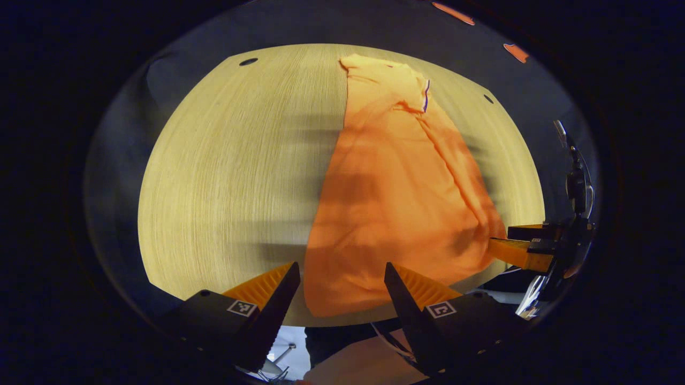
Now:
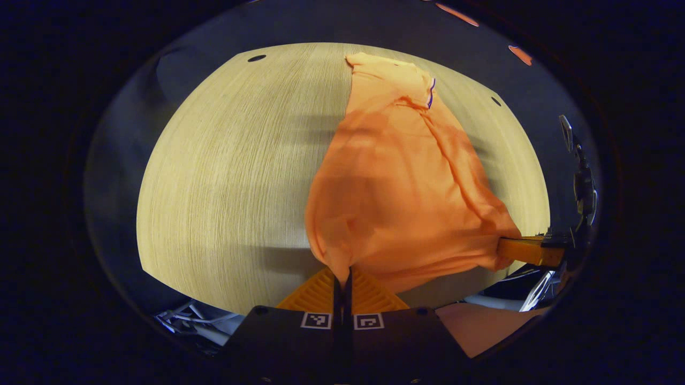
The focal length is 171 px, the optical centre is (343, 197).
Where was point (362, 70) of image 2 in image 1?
[357, 73]
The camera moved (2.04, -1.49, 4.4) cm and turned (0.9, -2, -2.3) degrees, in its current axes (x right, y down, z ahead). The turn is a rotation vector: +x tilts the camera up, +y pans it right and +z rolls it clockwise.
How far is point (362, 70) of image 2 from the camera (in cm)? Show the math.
Match in image 1: (357, 73)
Lens distortion: too large to triangulate
Estimated depth ≈ 23.6 cm
